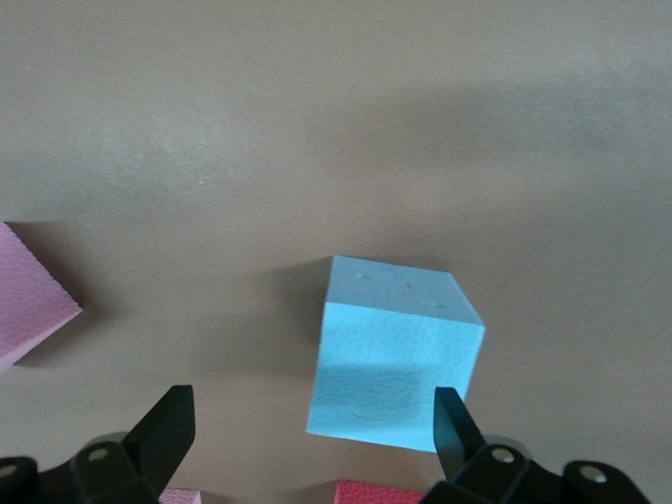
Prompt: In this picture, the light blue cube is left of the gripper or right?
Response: right

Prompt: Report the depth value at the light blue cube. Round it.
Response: about 6 inches

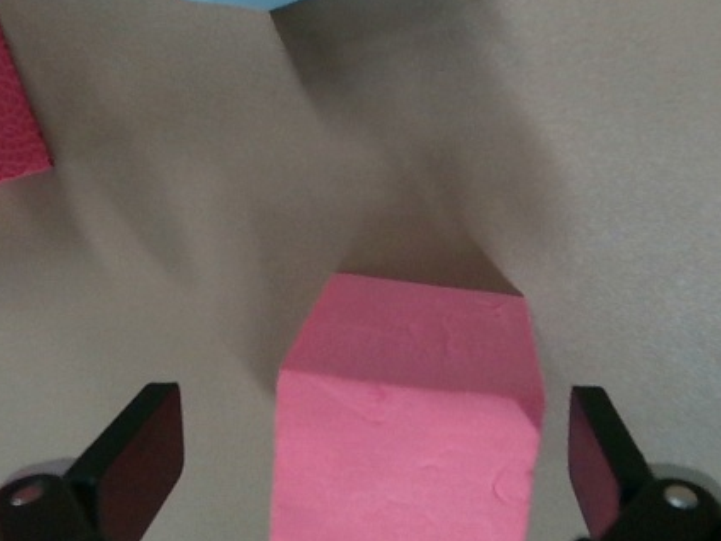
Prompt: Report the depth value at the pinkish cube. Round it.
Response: about 6 inches

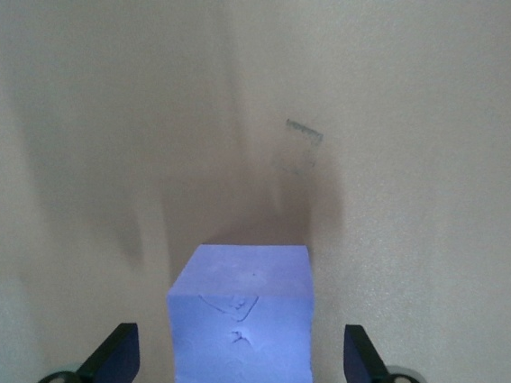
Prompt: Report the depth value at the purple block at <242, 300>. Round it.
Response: about 5 inches

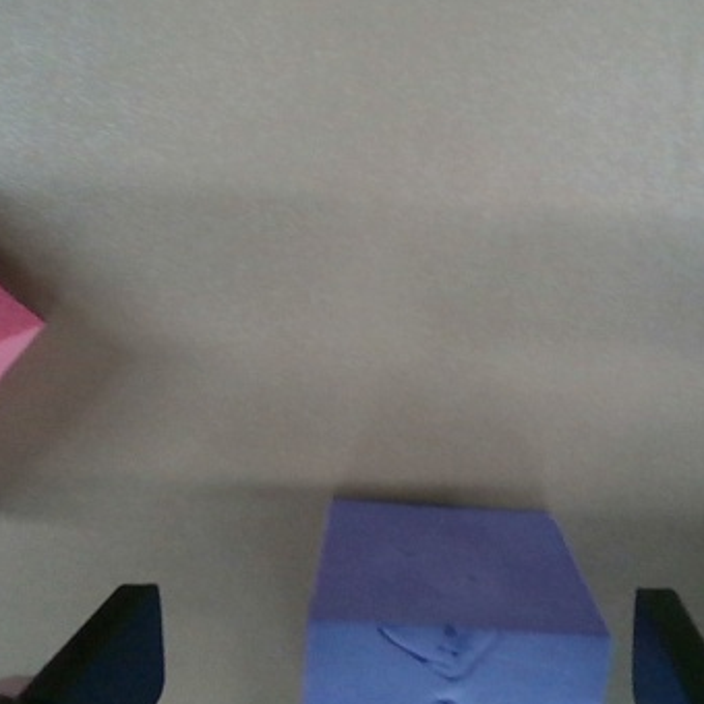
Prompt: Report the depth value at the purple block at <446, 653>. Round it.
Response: about 6 inches

